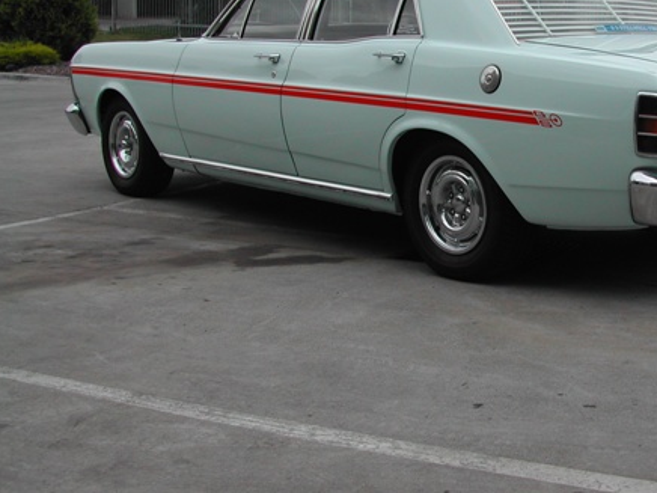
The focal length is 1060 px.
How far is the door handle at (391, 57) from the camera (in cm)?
420.1
